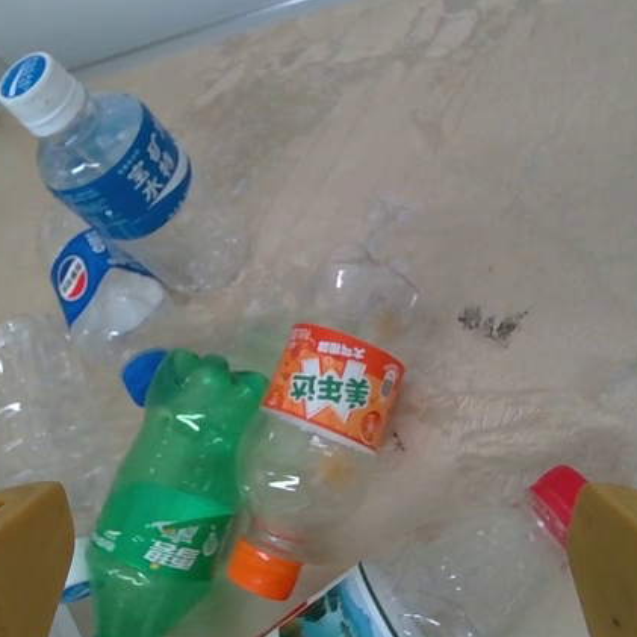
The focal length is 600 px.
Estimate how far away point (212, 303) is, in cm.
37.5
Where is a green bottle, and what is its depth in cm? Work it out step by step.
Location: (168, 497)
Edge pixels: (110, 492), (224, 532)
Span in pixels = sqrt((224 - 110)**2 + (532 - 492)**2) = 121 px
Real span ~ 5.6 cm
Distance from the camera = focal length * real span / span in pixels = 600 * 5.6 / 121 = 27.8 cm
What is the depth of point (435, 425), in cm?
28.7
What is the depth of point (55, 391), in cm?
34.5
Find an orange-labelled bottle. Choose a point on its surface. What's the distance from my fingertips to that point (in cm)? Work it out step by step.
Where the fingertips would meet: pixel (320, 510), depth ~ 9.4 cm
Orange-labelled bottle: pixel (329, 421), depth ~ 25.0 cm
Forward = object depth - fingertip depth = 25.0 - 9.4 = 15.6 cm
Right of the fingertips ~ 0.5 cm
Down from the fingertips ~ 1.9 cm
Total distance = sqrt(forward**2 + right**2 + down**2) = sqrt(15.6**2 + 0.5**2 + 1.9**2) = 15.7 cm
